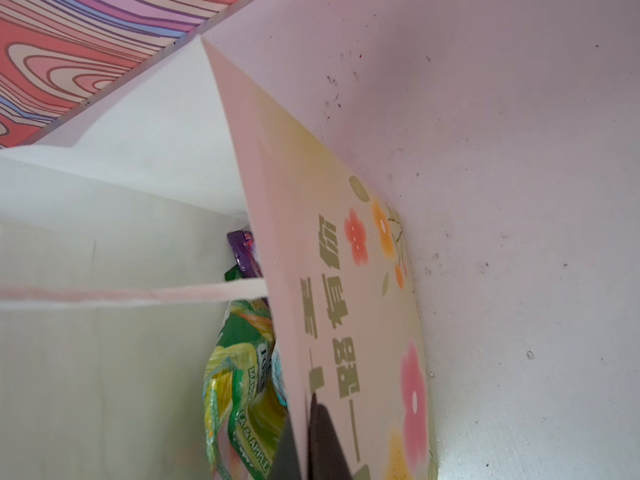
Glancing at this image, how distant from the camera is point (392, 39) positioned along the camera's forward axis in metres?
0.359

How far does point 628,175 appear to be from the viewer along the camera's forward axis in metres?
0.277

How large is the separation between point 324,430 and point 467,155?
0.296 meters

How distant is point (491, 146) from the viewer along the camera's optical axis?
0.313 metres

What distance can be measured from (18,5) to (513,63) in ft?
1.887

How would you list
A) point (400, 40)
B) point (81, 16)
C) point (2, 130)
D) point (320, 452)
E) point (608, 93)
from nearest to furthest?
point (320, 452) < point (608, 93) < point (400, 40) < point (81, 16) < point (2, 130)

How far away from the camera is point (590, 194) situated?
0.930 feet

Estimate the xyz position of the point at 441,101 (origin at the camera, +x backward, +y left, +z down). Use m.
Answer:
(-0.333, -0.117, -0.127)

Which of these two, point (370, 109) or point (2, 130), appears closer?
point (370, 109)

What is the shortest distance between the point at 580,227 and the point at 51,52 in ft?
2.203

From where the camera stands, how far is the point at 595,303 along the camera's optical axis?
274 mm

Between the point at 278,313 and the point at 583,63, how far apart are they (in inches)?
13.95

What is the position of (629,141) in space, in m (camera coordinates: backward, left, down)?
(-0.280, -0.243, -0.073)

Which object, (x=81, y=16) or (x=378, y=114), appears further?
(x=81, y=16)

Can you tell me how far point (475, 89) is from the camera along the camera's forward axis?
0.324 metres

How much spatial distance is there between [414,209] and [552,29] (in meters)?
0.190

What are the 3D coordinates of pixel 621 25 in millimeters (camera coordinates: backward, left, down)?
(-292, -249, -167)

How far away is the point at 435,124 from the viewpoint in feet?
1.089

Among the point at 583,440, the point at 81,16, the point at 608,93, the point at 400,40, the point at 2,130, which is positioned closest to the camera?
the point at 583,440

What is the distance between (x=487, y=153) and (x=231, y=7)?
15.38 inches

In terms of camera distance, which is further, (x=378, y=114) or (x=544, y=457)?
(x=378, y=114)

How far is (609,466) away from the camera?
0.259 m

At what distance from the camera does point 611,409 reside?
263 mm
